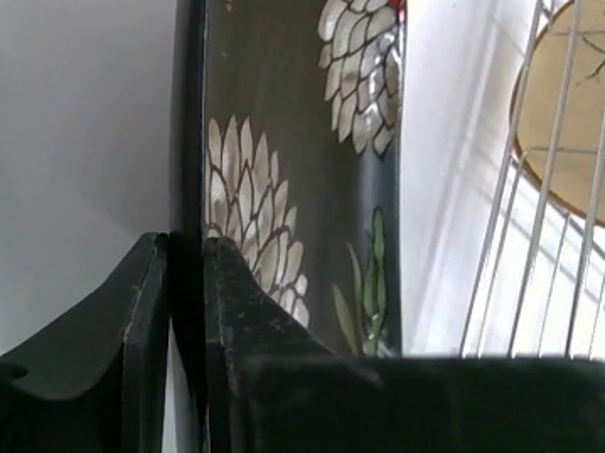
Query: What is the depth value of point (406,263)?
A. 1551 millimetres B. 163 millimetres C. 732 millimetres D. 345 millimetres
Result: D. 345 millimetres
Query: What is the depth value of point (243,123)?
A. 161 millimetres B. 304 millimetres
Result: A. 161 millimetres
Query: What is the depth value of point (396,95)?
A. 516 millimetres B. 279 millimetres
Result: B. 279 millimetres
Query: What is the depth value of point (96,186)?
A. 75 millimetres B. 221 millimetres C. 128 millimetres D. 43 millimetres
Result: B. 221 millimetres
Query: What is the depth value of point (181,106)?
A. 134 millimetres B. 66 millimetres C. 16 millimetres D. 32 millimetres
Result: A. 134 millimetres
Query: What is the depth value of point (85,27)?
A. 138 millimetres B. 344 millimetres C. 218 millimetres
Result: C. 218 millimetres
